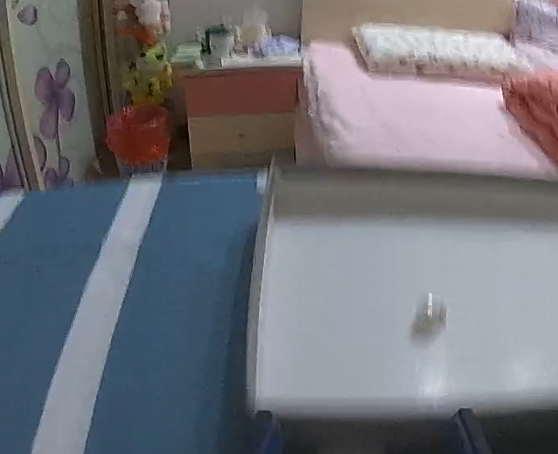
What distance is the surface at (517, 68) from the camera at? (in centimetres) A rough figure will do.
It's roughly 165 centimetres from the lens.

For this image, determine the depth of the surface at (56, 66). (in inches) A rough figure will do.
Approximately 63 inches.

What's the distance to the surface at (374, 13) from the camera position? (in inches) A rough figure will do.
Maybe 77 inches.

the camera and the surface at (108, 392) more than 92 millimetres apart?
yes

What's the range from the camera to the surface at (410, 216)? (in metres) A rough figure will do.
The surface at (410, 216) sits about 0.34 metres away.

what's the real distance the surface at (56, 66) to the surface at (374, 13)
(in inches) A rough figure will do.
Around 50 inches, point to point.

